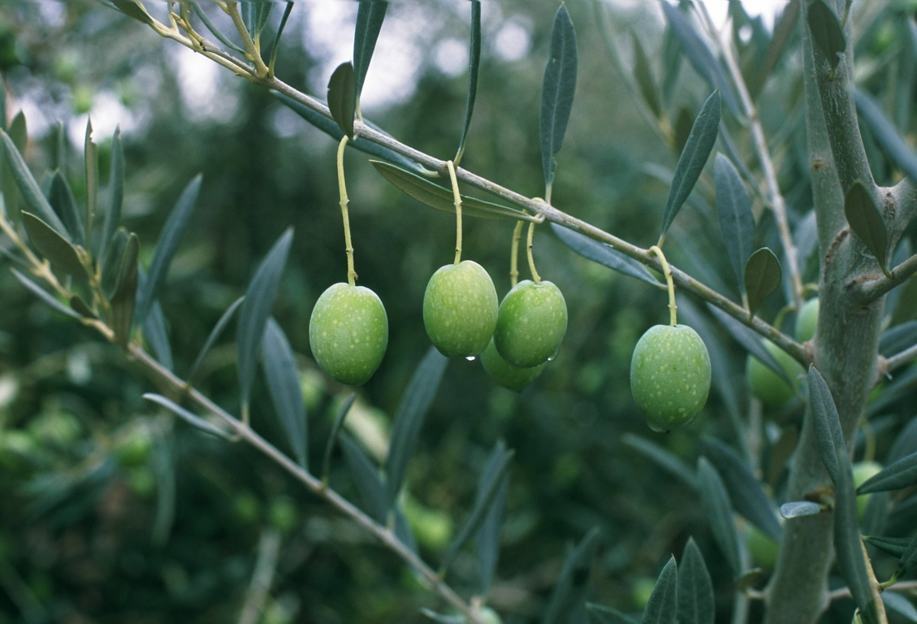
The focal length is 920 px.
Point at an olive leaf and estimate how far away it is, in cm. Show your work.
Position in the image: (445, 196)
Edge pixels: (369, 161), (537, 221)
Span in the image = √((537 - 369)² + (221 - 161)²) = 178 px
Physical span ≈ 4.1 cm
Distance from the camera = focal length · physical span / span in the image = 920 · 4.1 / 178 = 21.2 cm
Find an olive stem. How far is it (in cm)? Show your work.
Position in the image: (345, 212)
Edge pixels: (341, 139), (352, 285)
Span in the image = √((352 - 341)² + (285 - 139)²) = 146 px
Physical span ≈ 3.5 cm
Distance from the camera = focal length · physical span / span in the image = 920 · 3.5 / 146 = 22.1 cm
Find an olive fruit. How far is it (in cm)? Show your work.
Position in the image: (669, 375)
Edge pixels: (667, 431), (672, 326)
Span in the image = √((672 - 667)² + (431 - 326)²) = 105 px
Physical span ≈ 2.4 cm
Distance from the camera = focal length · physical span / span in the image = 920 · 2.4 / 105 = 21.0 cm
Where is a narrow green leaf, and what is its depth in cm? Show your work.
Position in the image: (557, 92)
Edge pixels: (547, 187), (565, 7)
Span in the image = √((565 - 547)² + (187 - 7)²) = 181 px
Physical span ≈ 4.6 cm
Distance from the camera = focal length · physical span / span in the image = 920 · 4.6 / 181 = 23.4 cm
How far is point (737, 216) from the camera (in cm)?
24.1
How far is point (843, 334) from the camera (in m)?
0.222
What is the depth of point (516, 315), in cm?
22.1
